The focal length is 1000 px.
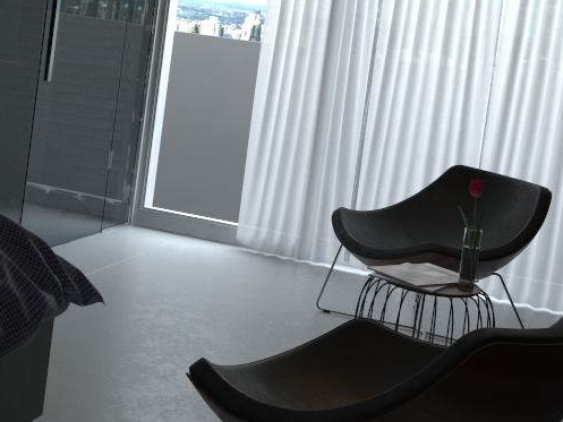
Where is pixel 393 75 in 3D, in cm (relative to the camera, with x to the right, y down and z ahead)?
(58, -70, 514)

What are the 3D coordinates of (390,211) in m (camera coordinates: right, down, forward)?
(0.49, 0.00, 4.56)

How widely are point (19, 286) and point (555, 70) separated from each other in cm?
329

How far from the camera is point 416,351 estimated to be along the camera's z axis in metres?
2.58

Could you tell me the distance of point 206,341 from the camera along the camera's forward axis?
12.5 ft

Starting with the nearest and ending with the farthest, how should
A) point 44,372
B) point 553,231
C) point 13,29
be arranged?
point 44,372, point 13,29, point 553,231

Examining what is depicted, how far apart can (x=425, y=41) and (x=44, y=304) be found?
10.4 feet

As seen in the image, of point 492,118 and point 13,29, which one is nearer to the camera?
point 13,29

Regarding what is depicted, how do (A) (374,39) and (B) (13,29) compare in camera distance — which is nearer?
(B) (13,29)

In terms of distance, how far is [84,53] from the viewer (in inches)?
189

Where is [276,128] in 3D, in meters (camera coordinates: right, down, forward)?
(-0.02, -0.44, 5.32)

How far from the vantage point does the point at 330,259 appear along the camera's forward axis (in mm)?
5332

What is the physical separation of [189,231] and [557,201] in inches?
77.9

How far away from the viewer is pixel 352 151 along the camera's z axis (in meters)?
5.24

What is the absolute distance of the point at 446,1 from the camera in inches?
198

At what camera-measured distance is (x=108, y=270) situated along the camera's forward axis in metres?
4.62

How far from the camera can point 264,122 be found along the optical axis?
5299 millimetres

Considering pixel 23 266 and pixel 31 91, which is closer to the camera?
pixel 23 266

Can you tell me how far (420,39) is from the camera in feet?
16.5

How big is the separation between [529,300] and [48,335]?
2966 mm

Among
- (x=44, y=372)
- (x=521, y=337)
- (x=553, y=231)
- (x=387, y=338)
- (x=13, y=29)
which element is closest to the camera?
(x=521, y=337)

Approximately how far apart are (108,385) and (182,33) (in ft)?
9.15

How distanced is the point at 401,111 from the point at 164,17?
1.44 m
